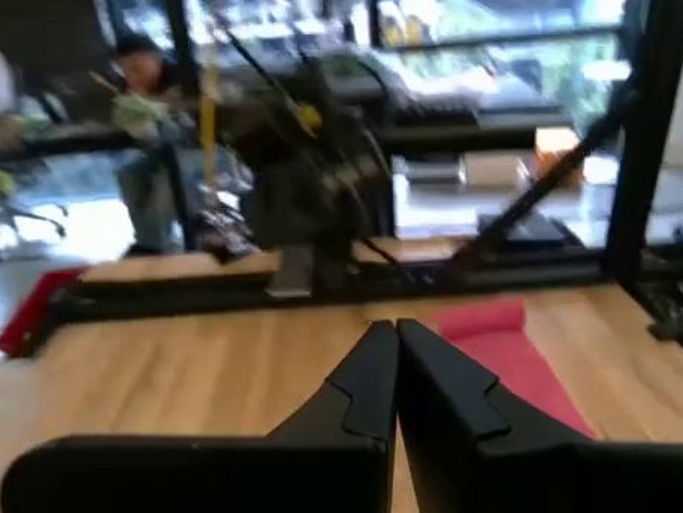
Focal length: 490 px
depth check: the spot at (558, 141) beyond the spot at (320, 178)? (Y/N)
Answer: Y
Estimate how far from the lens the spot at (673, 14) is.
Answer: Approximately 488 millimetres
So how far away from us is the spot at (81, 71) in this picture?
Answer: Approximately 2870 millimetres
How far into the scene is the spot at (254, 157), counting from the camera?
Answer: Approximately 480 millimetres
